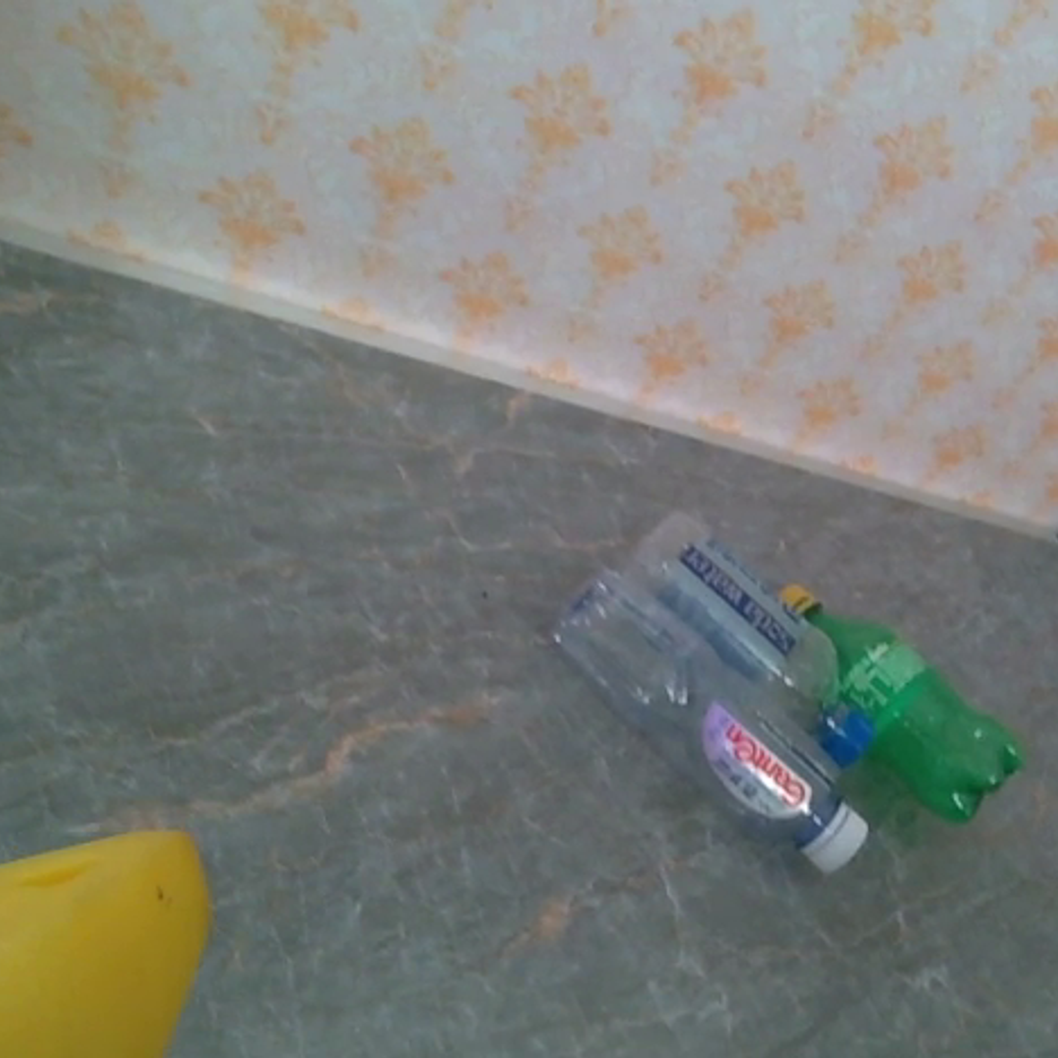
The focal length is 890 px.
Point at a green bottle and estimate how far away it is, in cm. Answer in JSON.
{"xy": [952, 751], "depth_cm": 46.5}
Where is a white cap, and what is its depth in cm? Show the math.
Location: (830, 848)
Edge pixels: (816, 866), (859, 817)
Apparent span = √((859 − 816)² + (866 − 817)²) = 65 px
True span ≈ 3.1 cm
Distance from the camera = focal length × true span / apparent span = 890 × 3.1 / 65 = 42.4 cm
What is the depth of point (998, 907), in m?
0.493
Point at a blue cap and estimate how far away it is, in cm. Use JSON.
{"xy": [846, 735], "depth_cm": 46.4}
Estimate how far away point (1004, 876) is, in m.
0.511
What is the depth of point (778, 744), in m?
0.420
